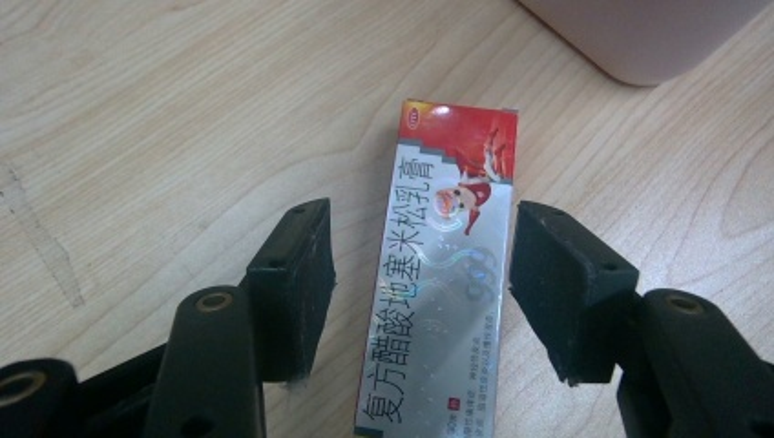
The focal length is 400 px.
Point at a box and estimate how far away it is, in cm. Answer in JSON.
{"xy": [428, 378], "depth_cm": 11.3}
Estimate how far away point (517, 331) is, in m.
0.136
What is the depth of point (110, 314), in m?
0.146
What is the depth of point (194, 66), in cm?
17.2
